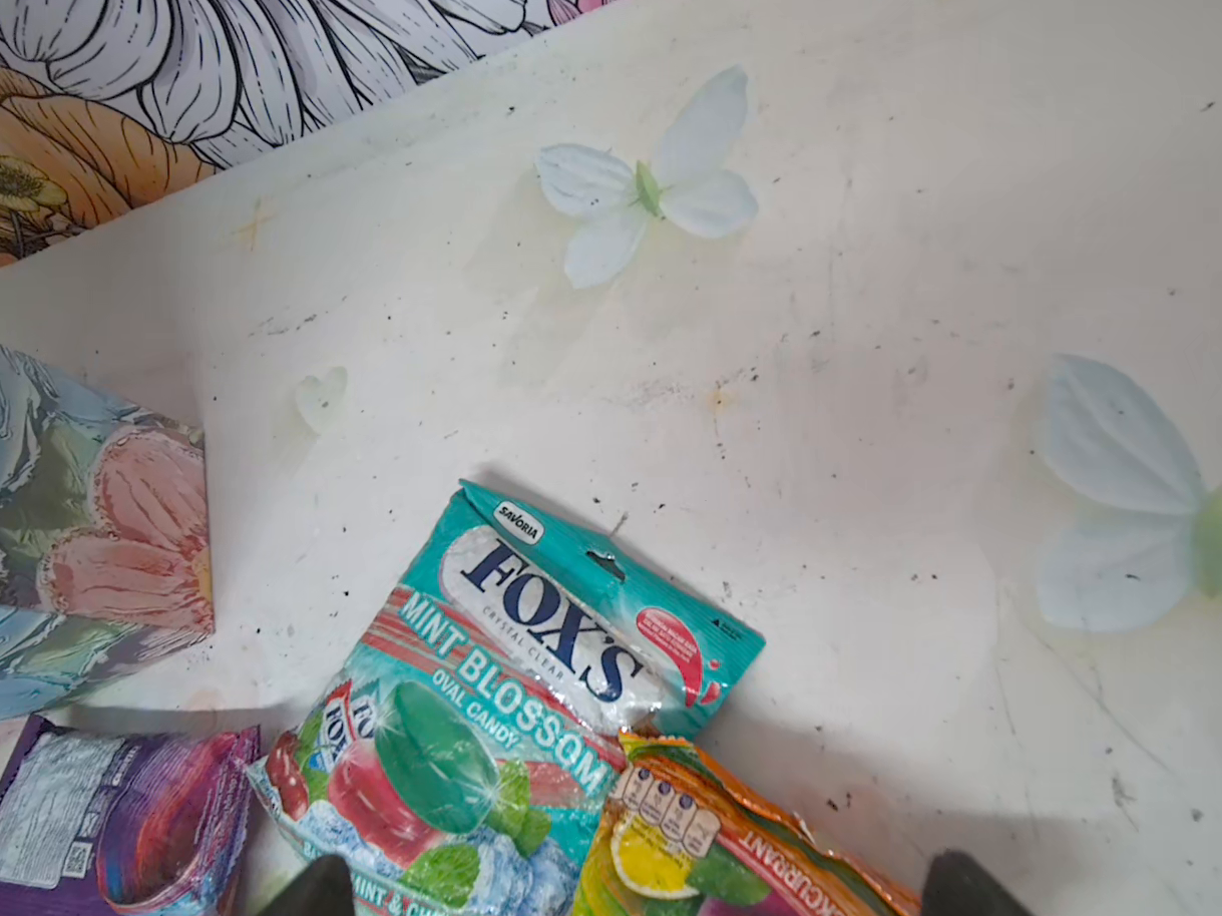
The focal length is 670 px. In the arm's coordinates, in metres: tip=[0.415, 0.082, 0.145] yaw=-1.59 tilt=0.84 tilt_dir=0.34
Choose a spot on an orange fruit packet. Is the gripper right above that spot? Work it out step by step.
Orange fruit packet: pixel (736, 911)
Where the gripper would land: (779, 810)
Gap right in the picture ≈ -0.012 m
Gap up in the picture ≈ -0.023 m
Picture right, in the arm's axes = (cos(yaw), sin(yaw)) = (cos(-1.59), sin(-1.59)) = (-0.019, -1.000)
Picture up, in the arm's axes = (-sin(yaw), cos(yaw)) = (1.000, -0.019)
Move = gap right × picture right + gap up × picture up = -0.012 × (-0.019, -1.000) + (-0.023) × (1.000, -0.019) = (-0.023, 0.012) m
Goal = tip + move = (0.415, 0.082) + (-0.023, 0.012) = (0.392, 0.094) m
Distance to move = √((-0.023)² + 0.012²) = 0.026 m
Lined up (within 0.02 m)? 0.026 ≥ 0.02, so no
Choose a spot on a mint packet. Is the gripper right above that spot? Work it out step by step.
Mint packet: pixel (518, 694)
Where the gripper would land: (779, 810)
Gap right in the picture ≈ -0.084 m
Gap up in the picture ≈ 0.032 m
Picture right, in the arm's axes = (cos(yaw), sin(yaw)) = (cos(-1.59), sin(-1.59)) = (-0.019, -1.000)
Picture up, in the arm's axes = (-sin(yaw), cos(yaw)) = (1.000, -0.019)
Move = gap right × picture right + gap up × picture up = -0.084 × (-0.019, -1.000) + 0.032 × (1.000, -0.019) = (0.034, 0.083) m
Goal = tip + move = (0.415, 0.082) + (0.034, 0.083) = (0.449, 0.165) m
Distance to move = √(0.034² + 0.083²) = 0.090 m
Lined up (within 0.02 m)? 0.090 ≥ 0.02, so no
